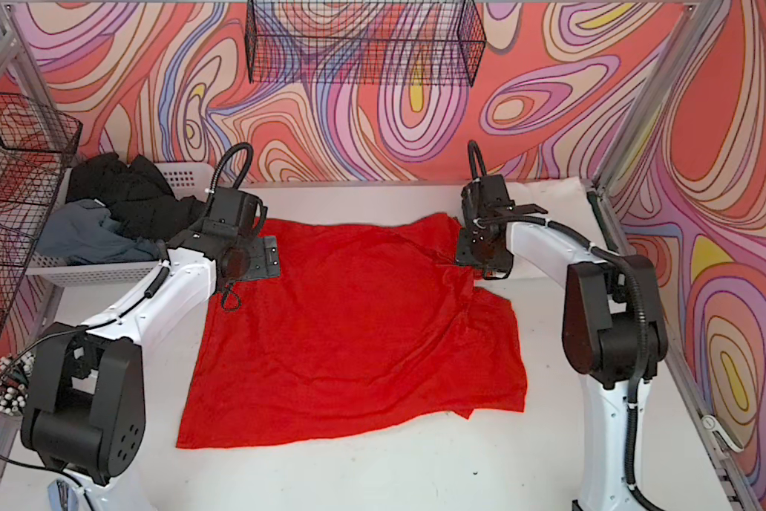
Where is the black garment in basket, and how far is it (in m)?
(139, 196), 1.079 m
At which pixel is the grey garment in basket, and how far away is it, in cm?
(82, 233), 101.0 cm
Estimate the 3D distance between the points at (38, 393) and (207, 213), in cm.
33.2
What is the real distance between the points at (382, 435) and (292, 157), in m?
0.639
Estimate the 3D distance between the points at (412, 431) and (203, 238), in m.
0.475
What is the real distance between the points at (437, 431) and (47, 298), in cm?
80.0
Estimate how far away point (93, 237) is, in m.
1.004
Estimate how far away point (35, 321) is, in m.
1.067
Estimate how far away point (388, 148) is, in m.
1.227
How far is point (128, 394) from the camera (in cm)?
48.3
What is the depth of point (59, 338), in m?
0.484
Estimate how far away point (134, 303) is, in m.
0.548
